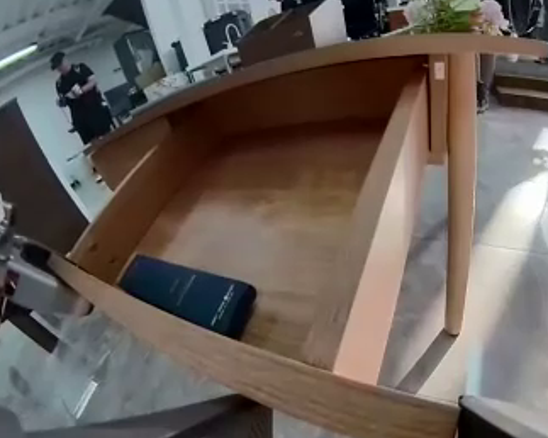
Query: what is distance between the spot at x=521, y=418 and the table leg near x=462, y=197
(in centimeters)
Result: Approximately 26.5 cm.
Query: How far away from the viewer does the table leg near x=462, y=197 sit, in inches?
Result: Approximately 9.7 in.
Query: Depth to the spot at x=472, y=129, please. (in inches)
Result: Approximately 8.4 in.
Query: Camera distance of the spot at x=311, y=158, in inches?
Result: Approximately 11.3 in.
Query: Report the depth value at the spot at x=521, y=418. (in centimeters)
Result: Approximately 4.1 cm.
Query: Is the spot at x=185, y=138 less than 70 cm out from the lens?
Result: Yes.
